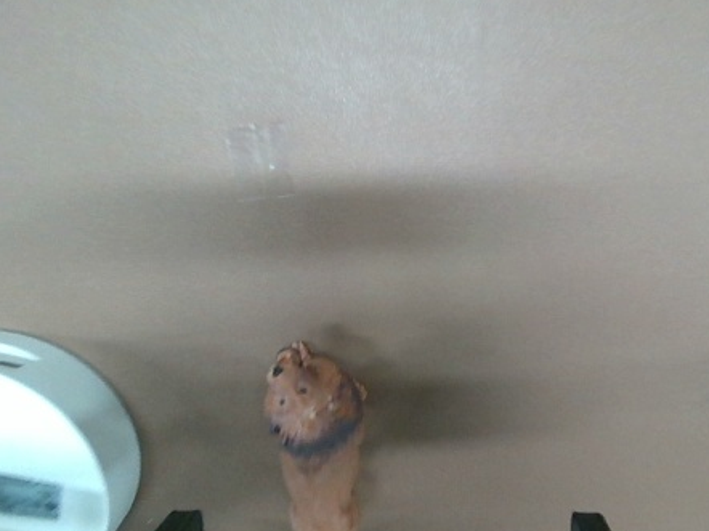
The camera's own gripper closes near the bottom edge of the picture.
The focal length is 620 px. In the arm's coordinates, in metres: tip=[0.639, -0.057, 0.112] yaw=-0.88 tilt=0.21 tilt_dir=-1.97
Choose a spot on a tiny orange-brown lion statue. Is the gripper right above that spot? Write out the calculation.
Tiny orange-brown lion statue: at (315, 449)
Going straight down, the gripper lands at: (379, 362)
Error right in the picture ≈ -0.023 m
Error up in the picture ≈ -0.003 m
Picture right, in the arm's axes = (cos(yaw), sin(yaw)) = (cos(-0.88), sin(-0.88)) = (0.637, -0.771)
Picture up, in the arm's axes = (-sin(yaw), cos(yaw)) = (0.771, 0.637)
Move = error right * picture right + error up * picture up = -0.023 * (0.637, -0.771) + (-0.003) * (0.771, 0.637) = (-0.017, 0.016) m
Goal = tip + move = (0.639, -0.057) + (-0.017, 0.016) = (0.622, -0.041) m
Length of the move = sqrt((-0.017)^2 + 0.016^2) = 0.023 m
Lined up (within 0.02 m)? 0.023 >= 0.02, so no
